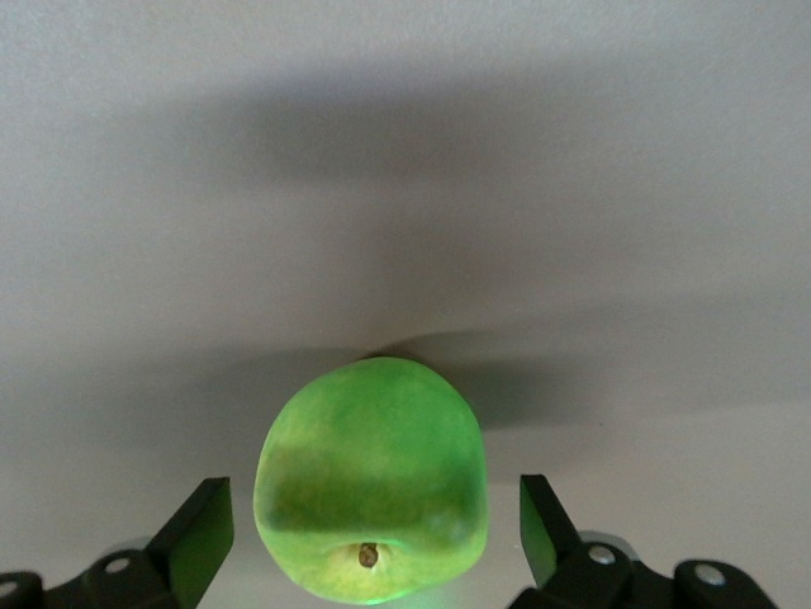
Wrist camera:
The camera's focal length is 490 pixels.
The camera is 6 in above the table.
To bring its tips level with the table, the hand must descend 2 in.
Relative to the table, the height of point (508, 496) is 0 in.
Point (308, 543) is 3 in above the table.
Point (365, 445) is 2 in above the table.
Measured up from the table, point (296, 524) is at 3 in.
